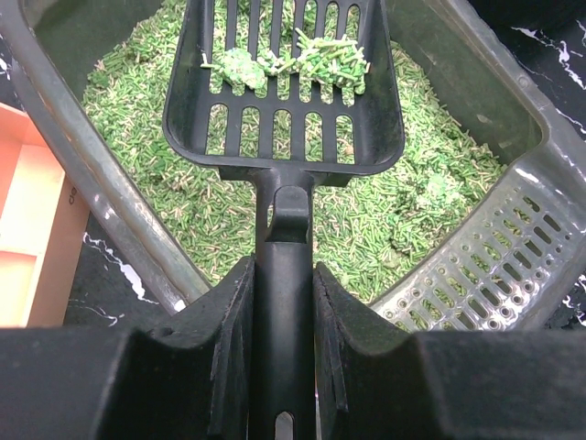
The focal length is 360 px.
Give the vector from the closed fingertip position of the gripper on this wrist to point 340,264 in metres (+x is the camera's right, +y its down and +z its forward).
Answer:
(0.039, 0.010, 0.097)

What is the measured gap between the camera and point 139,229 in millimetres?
175

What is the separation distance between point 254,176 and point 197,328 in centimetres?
7.7

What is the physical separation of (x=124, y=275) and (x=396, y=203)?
20.3cm

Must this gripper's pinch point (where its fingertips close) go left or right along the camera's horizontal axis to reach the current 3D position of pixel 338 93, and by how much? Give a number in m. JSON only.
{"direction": "right", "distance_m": 0.028}

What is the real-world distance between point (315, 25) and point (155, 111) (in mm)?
144

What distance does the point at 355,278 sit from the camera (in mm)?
241

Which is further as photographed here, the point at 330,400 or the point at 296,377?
the point at 296,377

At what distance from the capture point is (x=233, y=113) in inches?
6.73

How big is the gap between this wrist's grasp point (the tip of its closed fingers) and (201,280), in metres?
0.049

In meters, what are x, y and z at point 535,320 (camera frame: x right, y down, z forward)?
(0.139, 0.055, 0.198)

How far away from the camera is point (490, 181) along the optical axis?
0.875 feet

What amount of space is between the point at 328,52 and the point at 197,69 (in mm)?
65

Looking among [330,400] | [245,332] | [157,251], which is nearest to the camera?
[330,400]

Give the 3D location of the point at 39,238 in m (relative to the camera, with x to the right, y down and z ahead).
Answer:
(-0.178, 0.012, 0.256)

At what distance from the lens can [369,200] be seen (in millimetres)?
263

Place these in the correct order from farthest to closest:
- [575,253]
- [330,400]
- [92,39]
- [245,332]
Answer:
[92,39]
[575,253]
[245,332]
[330,400]

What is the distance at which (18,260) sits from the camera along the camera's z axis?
227mm

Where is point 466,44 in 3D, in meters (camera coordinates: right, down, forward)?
(0.113, -0.112, 0.223)

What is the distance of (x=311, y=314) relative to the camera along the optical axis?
0.121 metres

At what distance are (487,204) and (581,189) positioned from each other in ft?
0.170

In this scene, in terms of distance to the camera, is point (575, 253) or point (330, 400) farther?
point (575, 253)

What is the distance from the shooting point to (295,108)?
17.7cm

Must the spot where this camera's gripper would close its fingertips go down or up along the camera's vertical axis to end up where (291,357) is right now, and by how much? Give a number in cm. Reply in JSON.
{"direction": "down", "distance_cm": 2.3}

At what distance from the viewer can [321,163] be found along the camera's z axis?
0.141m

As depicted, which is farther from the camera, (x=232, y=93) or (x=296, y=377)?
(x=232, y=93)
